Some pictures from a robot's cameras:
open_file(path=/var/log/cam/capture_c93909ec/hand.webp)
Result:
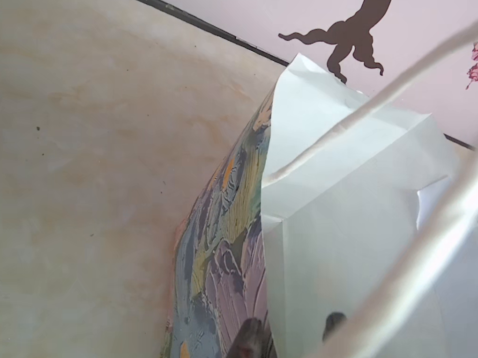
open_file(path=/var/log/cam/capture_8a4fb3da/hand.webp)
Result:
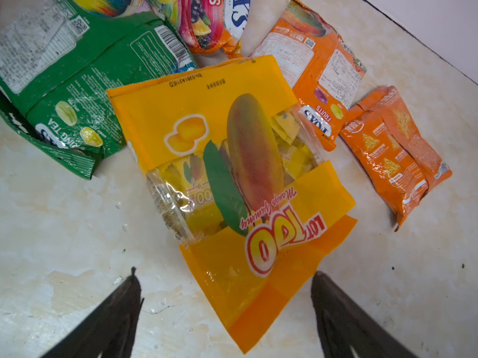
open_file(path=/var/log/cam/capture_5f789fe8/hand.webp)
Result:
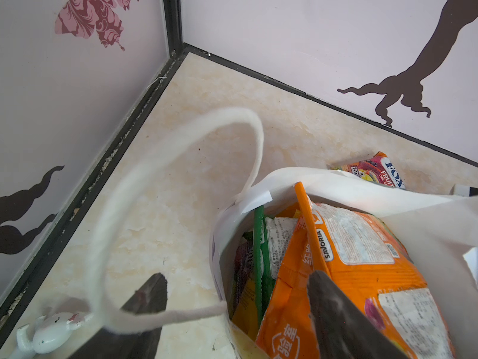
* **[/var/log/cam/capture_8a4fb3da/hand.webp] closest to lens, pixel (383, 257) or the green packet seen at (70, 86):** green packet seen at (70, 86)
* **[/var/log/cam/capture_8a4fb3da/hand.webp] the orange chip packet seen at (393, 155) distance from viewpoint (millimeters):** 242
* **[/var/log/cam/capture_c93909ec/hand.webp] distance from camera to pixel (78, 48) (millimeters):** 431
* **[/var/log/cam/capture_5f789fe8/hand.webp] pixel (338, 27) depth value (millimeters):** 432
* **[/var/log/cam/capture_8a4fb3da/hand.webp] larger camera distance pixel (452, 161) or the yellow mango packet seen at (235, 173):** pixel (452, 161)
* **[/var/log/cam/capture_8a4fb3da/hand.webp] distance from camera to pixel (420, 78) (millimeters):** 334
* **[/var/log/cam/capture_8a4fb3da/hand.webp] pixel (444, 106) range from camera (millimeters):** 340
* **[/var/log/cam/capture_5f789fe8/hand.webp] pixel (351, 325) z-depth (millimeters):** 66
